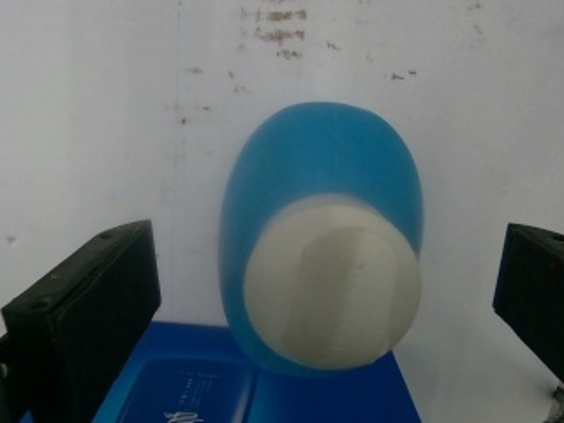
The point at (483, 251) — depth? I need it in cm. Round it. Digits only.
26

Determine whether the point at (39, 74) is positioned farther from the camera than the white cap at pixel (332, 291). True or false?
True.

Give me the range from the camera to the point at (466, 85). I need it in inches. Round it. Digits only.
9

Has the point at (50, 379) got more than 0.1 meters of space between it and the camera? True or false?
False.

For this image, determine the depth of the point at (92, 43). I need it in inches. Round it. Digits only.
9

